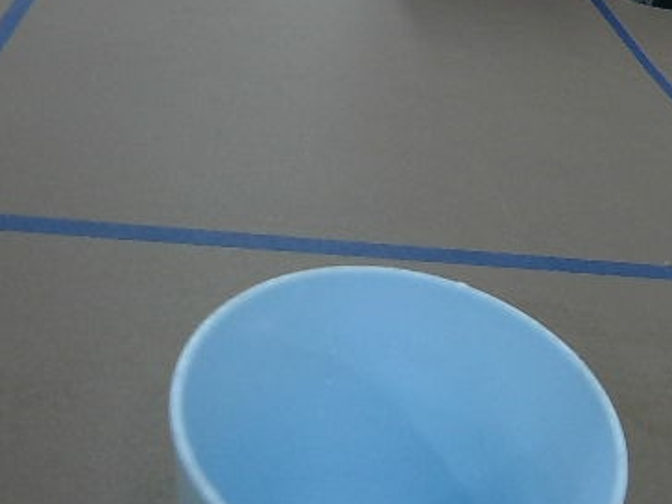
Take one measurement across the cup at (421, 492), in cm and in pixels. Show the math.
True size ~ 6.8 cm
Endpoints: (180, 492), (623, 492)
Size in pixels = 623 - 180 = 443 px
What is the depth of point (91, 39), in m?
0.45
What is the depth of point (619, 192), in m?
0.42
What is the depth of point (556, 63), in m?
0.55
